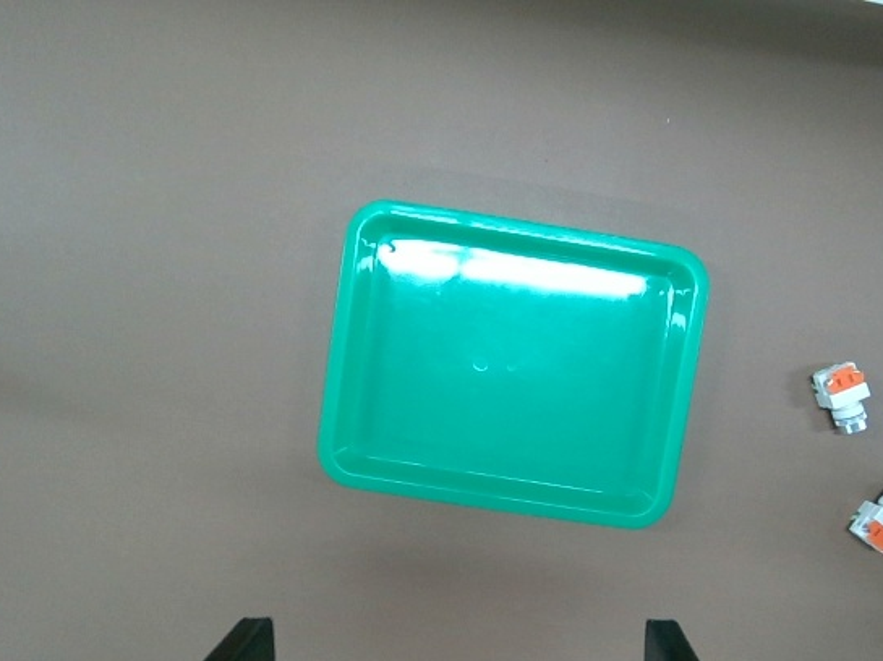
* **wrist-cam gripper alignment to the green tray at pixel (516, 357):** right 0.9 inches and up 2.4 inches
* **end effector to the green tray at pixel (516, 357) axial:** 17.3 inches
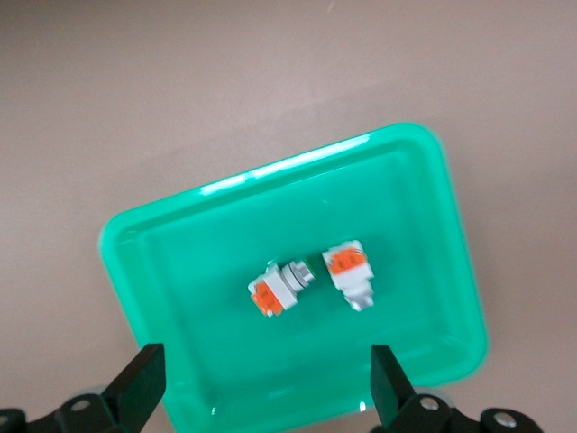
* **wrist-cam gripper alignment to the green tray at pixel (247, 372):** left 1.5 inches and down 4.7 inches
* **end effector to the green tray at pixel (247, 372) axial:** 8.0 inches
